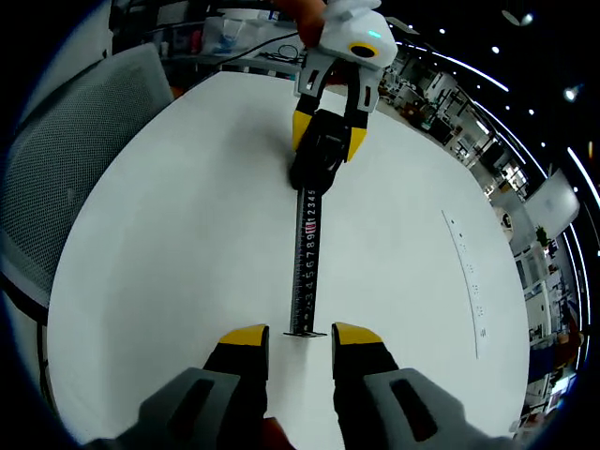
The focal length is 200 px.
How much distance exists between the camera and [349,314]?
168mm

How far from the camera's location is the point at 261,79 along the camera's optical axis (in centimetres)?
43.2

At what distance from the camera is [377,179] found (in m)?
0.30

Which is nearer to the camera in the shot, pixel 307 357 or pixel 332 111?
pixel 307 357

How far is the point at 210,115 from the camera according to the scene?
0.875ft

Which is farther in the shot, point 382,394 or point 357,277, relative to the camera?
point 357,277

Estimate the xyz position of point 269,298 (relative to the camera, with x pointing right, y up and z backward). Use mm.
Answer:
(-28, -55, -156)

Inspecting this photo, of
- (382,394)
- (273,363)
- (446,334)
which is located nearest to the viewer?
(382,394)

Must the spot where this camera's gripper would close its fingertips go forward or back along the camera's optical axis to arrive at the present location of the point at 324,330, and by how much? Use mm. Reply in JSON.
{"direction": "forward", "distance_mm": 29}

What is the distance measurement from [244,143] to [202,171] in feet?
0.26

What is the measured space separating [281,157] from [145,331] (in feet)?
0.82

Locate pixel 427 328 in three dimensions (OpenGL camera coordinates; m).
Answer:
(0.147, -0.115, -0.183)

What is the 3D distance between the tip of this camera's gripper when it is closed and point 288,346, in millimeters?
36

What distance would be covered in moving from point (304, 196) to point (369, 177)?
0.14 meters

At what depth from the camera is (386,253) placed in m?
0.22

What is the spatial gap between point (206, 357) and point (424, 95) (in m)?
5.73

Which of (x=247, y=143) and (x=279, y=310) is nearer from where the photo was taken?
(x=279, y=310)

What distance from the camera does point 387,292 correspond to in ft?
0.64

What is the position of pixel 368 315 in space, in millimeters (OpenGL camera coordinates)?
(63, -80, -173)

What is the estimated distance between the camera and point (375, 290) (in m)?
0.19

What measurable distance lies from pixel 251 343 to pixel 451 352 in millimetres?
263

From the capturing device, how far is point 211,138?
237mm

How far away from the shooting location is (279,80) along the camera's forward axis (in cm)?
46.3

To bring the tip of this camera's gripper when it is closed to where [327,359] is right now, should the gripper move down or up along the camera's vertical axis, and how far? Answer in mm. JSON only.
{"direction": "down", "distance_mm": 45}

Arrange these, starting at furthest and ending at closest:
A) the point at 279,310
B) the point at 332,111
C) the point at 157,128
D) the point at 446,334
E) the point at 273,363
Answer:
the point at 332,111 > the point at 157,128 > the point at 446,334 > the point at 279,310 > the point at 273,363

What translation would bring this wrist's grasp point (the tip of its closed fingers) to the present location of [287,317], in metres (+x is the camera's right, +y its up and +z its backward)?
(-0.017, -0.008, -0.026)

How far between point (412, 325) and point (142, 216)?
0.31m
